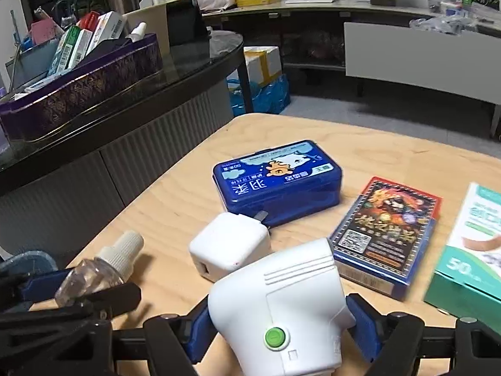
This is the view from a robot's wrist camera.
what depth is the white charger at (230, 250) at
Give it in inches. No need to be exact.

7 in.

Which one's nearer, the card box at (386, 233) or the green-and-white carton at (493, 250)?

The green-and-white carton.

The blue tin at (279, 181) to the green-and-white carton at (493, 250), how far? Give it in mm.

150 mm.

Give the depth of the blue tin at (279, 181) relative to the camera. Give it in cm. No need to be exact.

23 cm.

